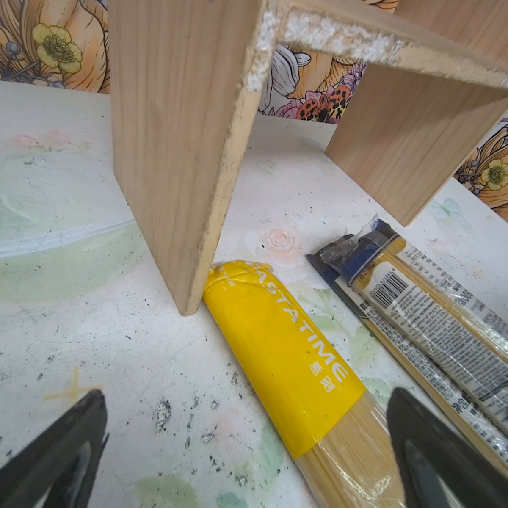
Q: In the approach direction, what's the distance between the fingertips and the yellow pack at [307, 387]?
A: About 0.082 m.
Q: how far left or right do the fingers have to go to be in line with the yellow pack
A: Right by 0.046 m.
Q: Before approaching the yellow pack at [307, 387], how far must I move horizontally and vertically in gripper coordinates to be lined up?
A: Right by 0.046 m, then down by 0.095 m.
